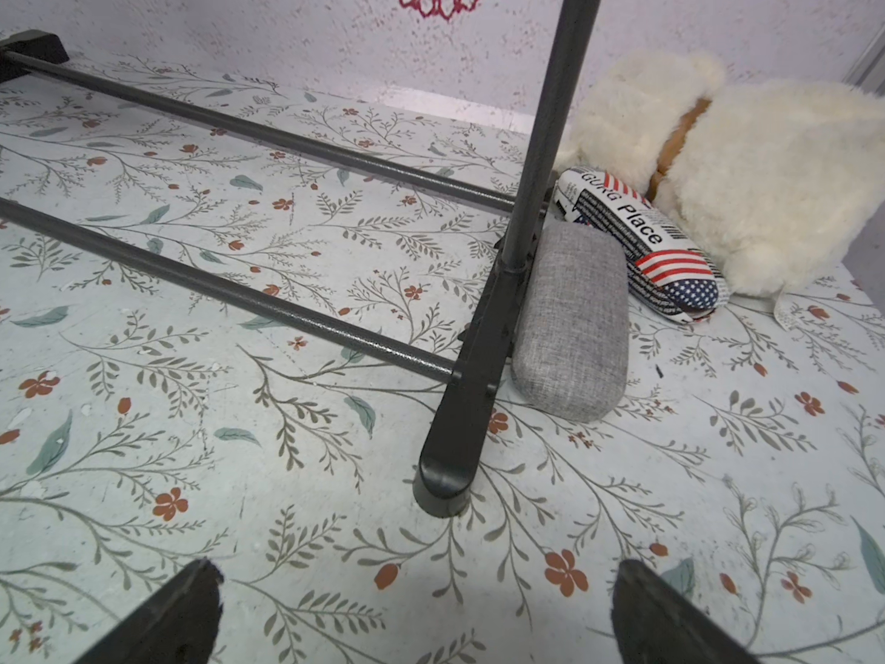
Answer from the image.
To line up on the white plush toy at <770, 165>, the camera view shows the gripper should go up.
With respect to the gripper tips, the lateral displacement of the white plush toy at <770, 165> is 23 cm to the right.
